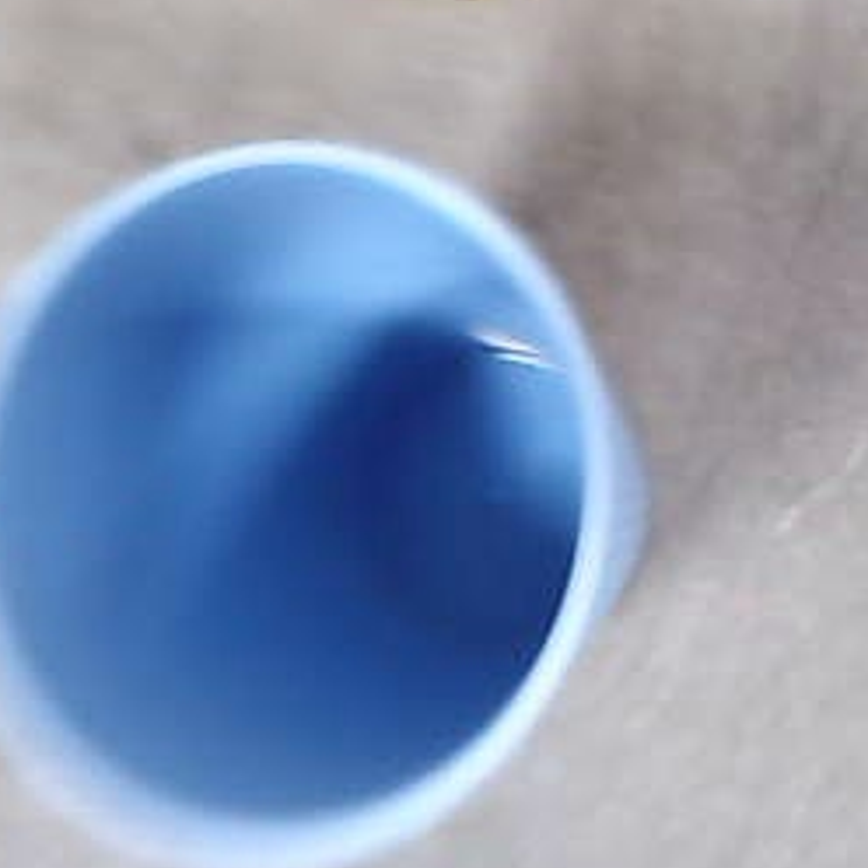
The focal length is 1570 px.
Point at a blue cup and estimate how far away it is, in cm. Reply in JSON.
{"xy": [288, 484], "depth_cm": 27.0}
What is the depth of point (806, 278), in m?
0.284
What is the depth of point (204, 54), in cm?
31.6
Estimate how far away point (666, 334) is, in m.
0.288
